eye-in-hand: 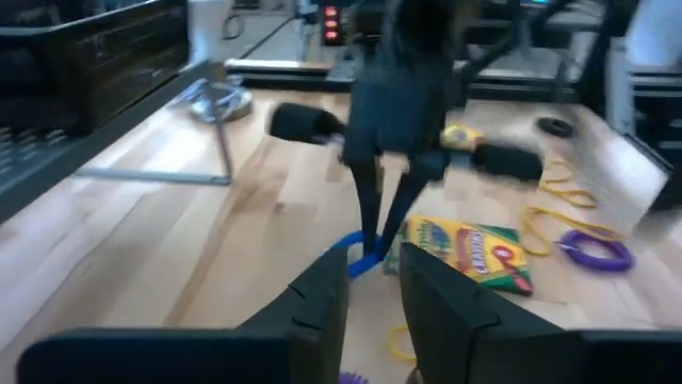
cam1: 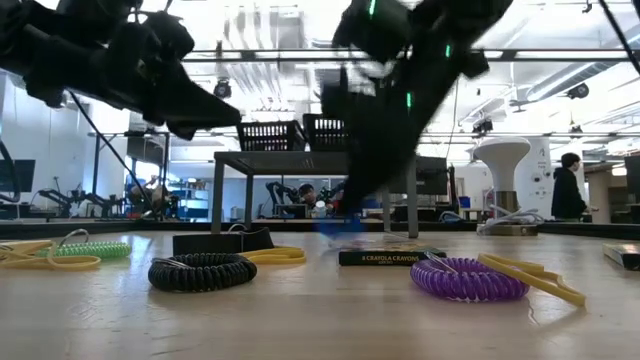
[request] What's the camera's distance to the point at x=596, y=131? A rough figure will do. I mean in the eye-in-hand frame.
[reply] around 51 centimeters
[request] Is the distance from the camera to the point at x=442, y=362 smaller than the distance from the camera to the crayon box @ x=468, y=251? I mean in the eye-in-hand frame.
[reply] yes
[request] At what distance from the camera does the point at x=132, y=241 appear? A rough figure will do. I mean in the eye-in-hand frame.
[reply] around 32 centimeters
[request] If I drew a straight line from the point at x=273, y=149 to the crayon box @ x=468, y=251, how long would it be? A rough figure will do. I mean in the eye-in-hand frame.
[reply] around 28 centimeters
